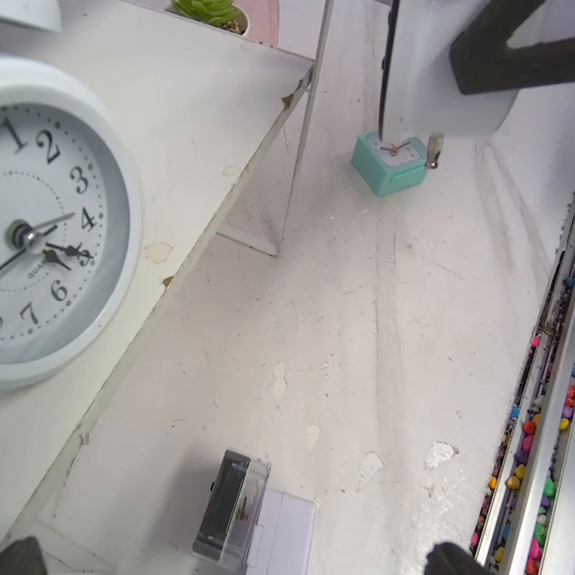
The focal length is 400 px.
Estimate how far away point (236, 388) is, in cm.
32.0
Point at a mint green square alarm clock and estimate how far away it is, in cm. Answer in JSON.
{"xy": [394, 169], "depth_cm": 40.2}
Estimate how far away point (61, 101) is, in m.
0.105
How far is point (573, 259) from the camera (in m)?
0.397
